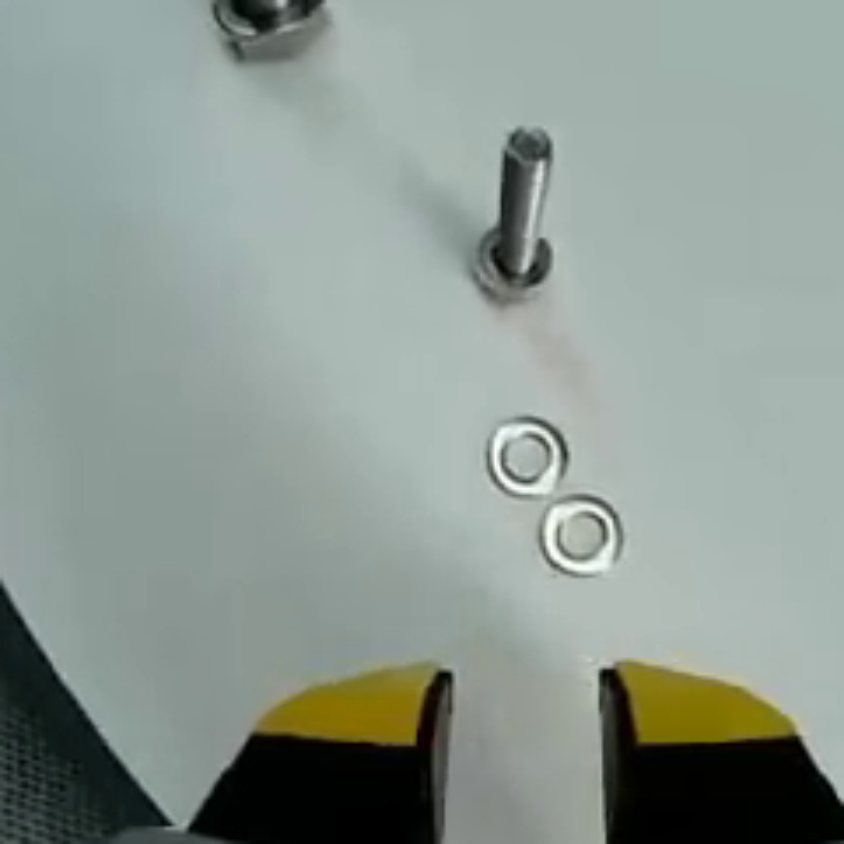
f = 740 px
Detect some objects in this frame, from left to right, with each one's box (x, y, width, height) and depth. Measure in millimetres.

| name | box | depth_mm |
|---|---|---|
| metal bolt | [476, 126, 77, 172] | 175 |
| metal washer | [539, 494, 84, 84] | 174 |

